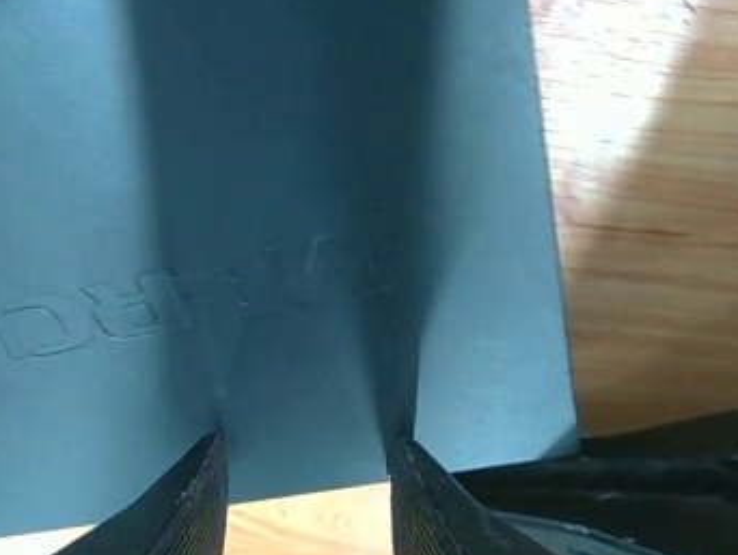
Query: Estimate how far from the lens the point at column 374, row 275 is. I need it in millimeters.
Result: 124 mm
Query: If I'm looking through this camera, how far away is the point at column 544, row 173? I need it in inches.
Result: 4.5 in
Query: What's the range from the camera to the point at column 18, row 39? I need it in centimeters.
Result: 10.2 cm
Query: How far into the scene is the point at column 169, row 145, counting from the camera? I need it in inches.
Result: 4.3 in
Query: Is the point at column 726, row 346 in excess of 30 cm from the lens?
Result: No
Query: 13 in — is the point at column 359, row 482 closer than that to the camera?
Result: Yes
